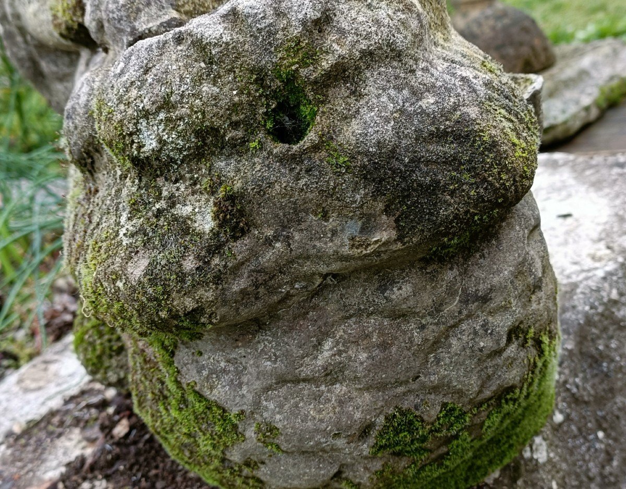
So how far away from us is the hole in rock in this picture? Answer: The distance between the lens and the hole in rock is 35.9 cm.
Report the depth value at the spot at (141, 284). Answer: From where the picture was taken, the spot at (141, 284) is about 36.6 cm away.
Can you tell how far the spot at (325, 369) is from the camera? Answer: The spot at (325, 369) sits 40.3 cm from the camera.
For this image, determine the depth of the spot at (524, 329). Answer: Along the camera's viewing axis, the spot at (524, 329) is 43.5 cm out.
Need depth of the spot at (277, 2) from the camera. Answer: The distance between the lens and the spot at (277, 2) is 34.2 cm.
